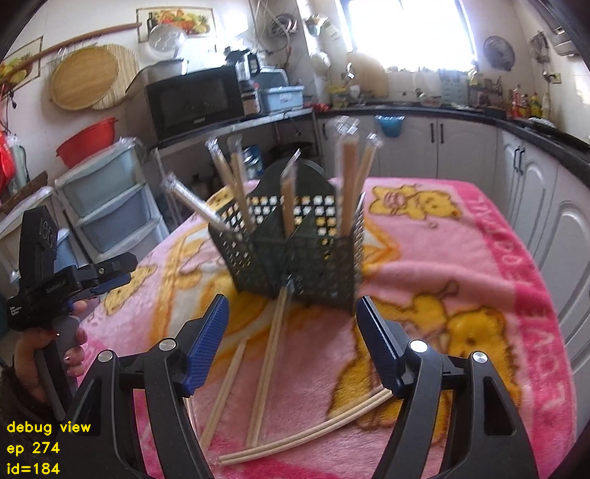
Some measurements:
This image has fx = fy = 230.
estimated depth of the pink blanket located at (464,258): 28.5 centimetres
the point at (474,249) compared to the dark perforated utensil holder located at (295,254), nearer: the dark perforated utensil holder located at (295,254)
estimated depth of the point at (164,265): 42.7 centimetres
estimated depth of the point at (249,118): 107.7 centimetres
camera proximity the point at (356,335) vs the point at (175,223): the point at (356,335)
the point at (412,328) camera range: 21.9 centimetres
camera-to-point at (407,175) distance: 137.5 centimetres
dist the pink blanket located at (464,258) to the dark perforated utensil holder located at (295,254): 26.5 centimetres
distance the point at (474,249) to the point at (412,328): 19.9 centimetres
